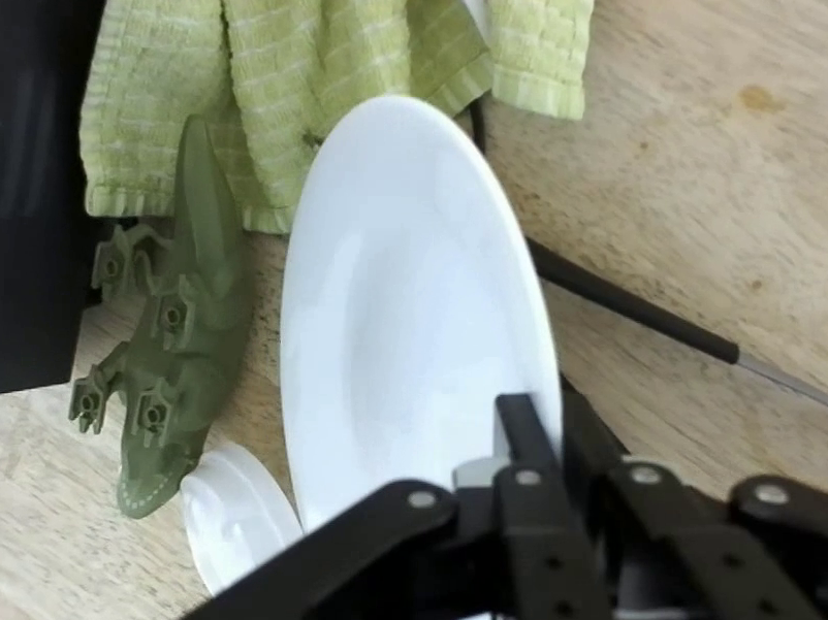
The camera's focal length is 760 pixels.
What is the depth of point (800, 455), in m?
0.285
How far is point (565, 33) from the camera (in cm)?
25.3
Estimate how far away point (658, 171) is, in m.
0.278
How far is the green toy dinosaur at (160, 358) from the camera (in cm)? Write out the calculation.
Real size ≈ 16.9 cm
Opposite edges: (133, 517), (202, 121)
Size in the image = √((202 − 133)² + (517 − 121)²) = 402 px
Depth = focal length × real size ÷ size in the image = 760 × 16.9 ÷ 402 = 32.0 cm
